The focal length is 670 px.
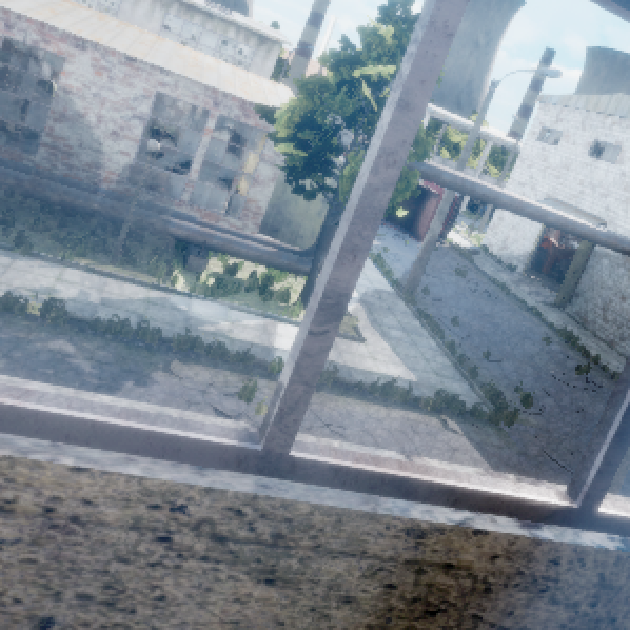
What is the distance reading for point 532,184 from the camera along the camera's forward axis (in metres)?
41.9

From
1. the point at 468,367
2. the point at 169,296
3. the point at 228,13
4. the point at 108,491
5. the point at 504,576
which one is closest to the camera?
the point at 108,491

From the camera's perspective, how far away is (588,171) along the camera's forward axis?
3632 cm

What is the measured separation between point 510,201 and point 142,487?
20945 millimetres

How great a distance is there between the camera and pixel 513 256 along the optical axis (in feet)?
138

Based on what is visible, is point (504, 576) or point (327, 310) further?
point (504, 576)

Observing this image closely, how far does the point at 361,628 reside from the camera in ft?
5.86

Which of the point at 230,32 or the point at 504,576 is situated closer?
the point at 504,576

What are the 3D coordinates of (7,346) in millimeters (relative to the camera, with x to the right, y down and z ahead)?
(-5282, 436, 13059)

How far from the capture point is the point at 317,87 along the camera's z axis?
1747cm

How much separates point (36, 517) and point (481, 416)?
16.4 meters

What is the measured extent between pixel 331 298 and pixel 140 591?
0.76 metres

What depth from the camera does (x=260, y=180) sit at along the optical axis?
22.8 meters

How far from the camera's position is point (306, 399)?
159 cm

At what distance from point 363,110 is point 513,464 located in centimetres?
1037

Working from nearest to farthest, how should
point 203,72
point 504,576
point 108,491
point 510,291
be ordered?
point 108,491 < point 504,576 < point 203,72 < point 510,291

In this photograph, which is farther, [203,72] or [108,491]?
[203,72]

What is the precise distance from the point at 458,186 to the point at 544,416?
7383mm

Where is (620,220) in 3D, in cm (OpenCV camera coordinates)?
(1598, -496, 3280)

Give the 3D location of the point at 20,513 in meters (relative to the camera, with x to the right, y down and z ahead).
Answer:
(-0.56, 0.38, 1.50)

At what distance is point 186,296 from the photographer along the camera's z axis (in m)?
18.2

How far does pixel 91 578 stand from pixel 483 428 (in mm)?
16009

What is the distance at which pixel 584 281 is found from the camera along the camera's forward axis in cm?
3459
